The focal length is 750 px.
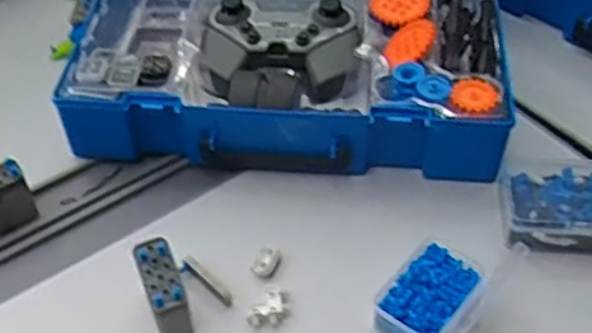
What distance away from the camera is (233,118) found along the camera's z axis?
0.578 m

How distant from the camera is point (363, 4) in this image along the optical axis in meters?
0.662

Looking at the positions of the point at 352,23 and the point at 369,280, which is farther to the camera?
the point at 352,23

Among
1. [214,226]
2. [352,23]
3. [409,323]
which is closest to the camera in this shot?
[409,323]

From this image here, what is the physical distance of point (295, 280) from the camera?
0.546 metres

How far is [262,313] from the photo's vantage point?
1.724ft

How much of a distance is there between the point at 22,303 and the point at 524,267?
1.165ft

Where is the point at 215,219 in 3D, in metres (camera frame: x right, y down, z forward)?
(-0.062, 0.040, 0.574)

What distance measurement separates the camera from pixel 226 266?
1.800 ft

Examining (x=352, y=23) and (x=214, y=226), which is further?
(x=352, y=23)

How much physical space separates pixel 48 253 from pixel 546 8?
0.494 metres

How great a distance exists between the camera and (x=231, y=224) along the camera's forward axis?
573mm

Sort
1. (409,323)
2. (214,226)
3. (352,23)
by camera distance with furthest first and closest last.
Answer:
(352,23)
(214,226)
(409,323)

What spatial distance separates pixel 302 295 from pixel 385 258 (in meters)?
0.069

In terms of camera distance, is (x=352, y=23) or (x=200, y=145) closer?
(x=200, y=145)

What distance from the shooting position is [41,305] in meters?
0.523

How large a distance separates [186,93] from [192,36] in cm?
9.8

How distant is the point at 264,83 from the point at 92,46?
15.7 centimetres

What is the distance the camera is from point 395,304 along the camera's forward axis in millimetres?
510

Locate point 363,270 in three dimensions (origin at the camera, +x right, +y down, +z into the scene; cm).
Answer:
(4.9, 7.5, 55.2)

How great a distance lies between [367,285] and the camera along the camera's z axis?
1.777 ft

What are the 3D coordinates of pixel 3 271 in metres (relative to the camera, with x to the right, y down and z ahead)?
(-0.227, 0.081, 0.570)

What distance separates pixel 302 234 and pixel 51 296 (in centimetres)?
19.0
